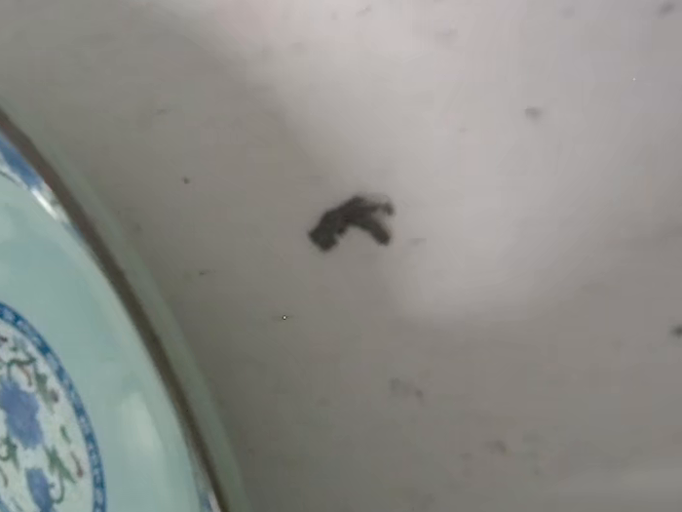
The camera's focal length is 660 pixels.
farther from camera (the point at [650, 217] vs the point at [6, 470]): point at [6, 470]
distance between the point at [6, 470] and the point at [441, 34] (centimeters): 12.2
the point at [291, 332] behind the point at [607, 218] (depth) (centimeters): 2.1
the point at [397, 225] distance from viewpoint (centimeters): 8.9
